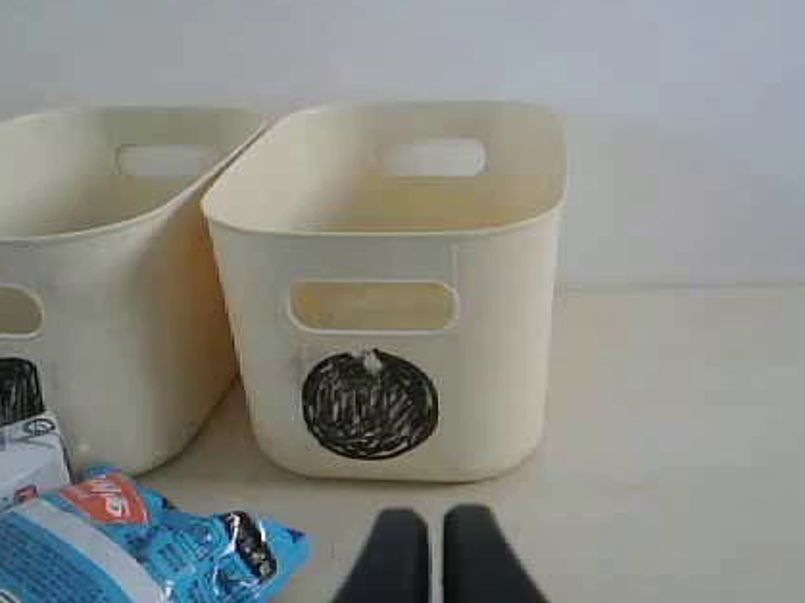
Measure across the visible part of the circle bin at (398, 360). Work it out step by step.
Actual span ≈ 15.6 cm
Edges: (225, 291), (552, 291)
Span in pixels = 552 − 225 = 327 px
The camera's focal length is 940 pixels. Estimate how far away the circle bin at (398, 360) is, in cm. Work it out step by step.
Distance = focal length × actual span ÷ span in pixels = 940 × 15.6 ÷ 327 = 44.8 cm
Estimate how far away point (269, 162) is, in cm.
55.6
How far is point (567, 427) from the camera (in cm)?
53.4
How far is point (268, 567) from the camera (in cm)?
38.6
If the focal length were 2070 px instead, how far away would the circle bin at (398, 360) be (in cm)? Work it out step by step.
Distance = focal length × actual span ÷ span in pixels = 2070 × 15.6 ÷ 327 = 98.8 cm
